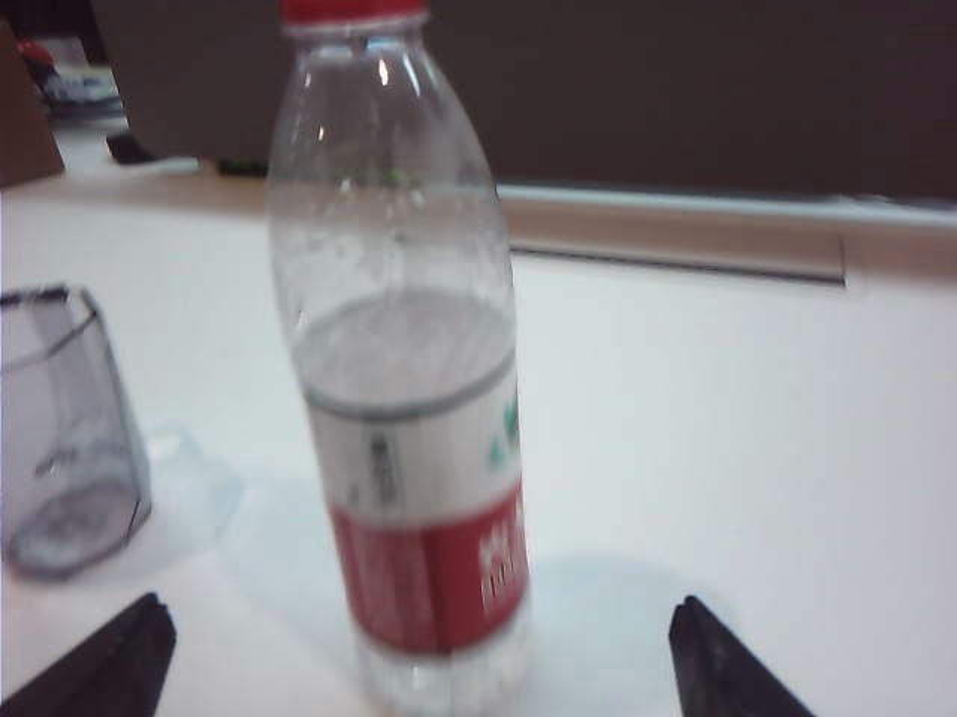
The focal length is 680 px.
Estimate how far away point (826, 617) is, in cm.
25.8
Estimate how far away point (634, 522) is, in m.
0.306
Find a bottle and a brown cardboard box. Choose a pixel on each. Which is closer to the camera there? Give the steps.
Bottle: pixel (391, 235), depth ≈ 15.7 cm
Brown cardboard box: pixel (27, 148), depth ≈ 87.2 cm
Depths: 15.7 < 87.2
Closer: bottle
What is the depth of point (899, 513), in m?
0.302
